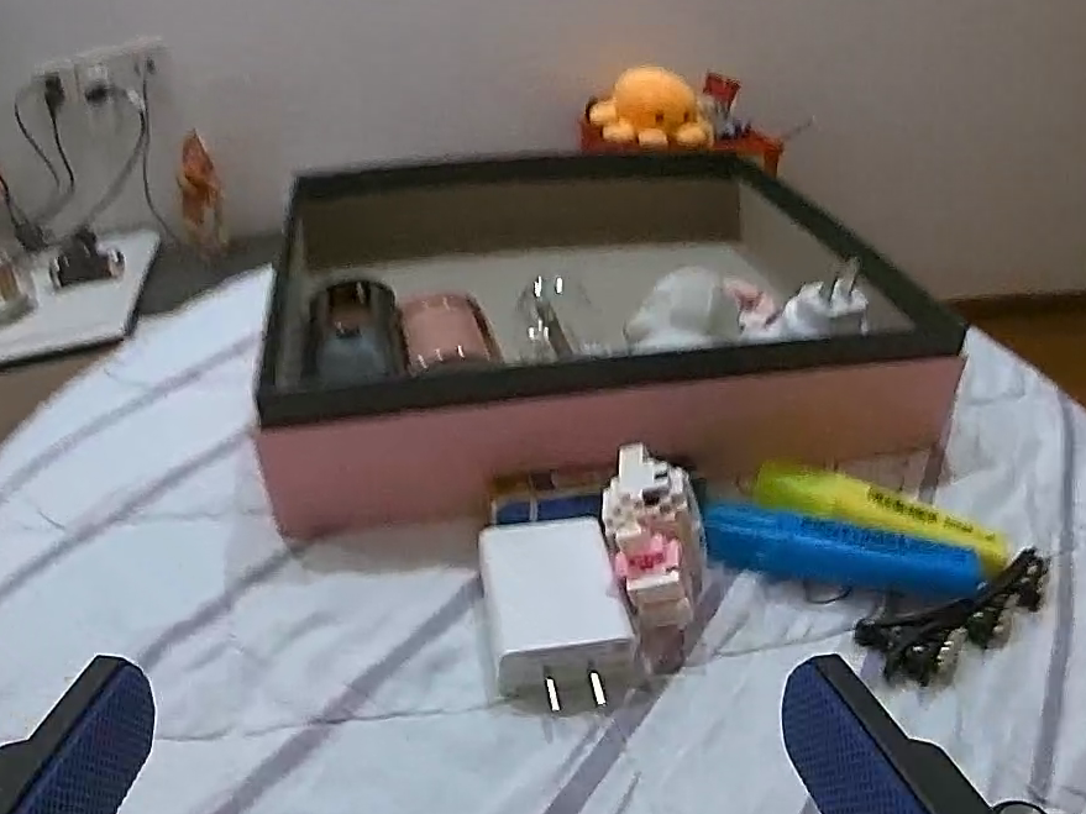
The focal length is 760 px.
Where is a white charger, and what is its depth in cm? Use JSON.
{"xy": [557, 619], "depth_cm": 21.0}
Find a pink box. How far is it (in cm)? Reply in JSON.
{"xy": [407, 446], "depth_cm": 25.3}
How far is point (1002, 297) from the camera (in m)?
1.82
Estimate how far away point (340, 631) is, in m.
0.23
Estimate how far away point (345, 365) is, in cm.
32.8
